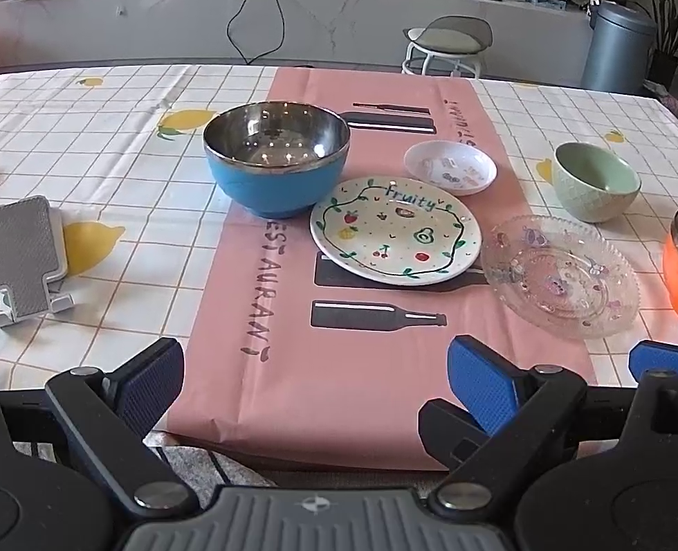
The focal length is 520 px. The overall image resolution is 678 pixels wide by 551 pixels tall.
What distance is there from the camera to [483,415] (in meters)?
0.119

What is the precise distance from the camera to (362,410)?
32.3 centimetres

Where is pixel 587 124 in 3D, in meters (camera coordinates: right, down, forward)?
(0.368, -0.212, 0.672)

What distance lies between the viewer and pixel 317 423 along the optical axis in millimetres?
314

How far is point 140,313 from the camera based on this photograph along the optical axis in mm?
367

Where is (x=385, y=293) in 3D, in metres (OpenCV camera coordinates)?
(0.036, 0.014, 0.399)

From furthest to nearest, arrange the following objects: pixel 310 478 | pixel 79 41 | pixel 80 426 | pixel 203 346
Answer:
pixel 79 41
pixel 203 346
pixel 310 478
pixel 80 426

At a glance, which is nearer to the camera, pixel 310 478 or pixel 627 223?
pixel 310 478

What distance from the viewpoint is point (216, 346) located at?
13.84 inches

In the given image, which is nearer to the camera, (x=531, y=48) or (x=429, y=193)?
(x=429, y=193)

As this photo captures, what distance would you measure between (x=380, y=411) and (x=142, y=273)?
218 millimetres

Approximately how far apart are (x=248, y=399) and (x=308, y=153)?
0.809 feet

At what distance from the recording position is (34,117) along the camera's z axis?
0.588 meters

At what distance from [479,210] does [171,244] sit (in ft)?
0.955

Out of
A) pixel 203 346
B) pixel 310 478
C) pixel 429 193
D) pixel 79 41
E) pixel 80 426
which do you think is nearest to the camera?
pixel 80 426

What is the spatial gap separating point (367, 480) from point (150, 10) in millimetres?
1913

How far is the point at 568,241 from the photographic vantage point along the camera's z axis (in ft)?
1.507

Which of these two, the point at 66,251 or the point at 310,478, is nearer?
the point at 310,478

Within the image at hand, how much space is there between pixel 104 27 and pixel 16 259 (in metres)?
1.789

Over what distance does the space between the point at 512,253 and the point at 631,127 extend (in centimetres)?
44.2

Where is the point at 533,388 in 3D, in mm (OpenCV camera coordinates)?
(42, 25, 106)

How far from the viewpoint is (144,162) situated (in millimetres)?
519

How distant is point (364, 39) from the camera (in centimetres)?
178.1
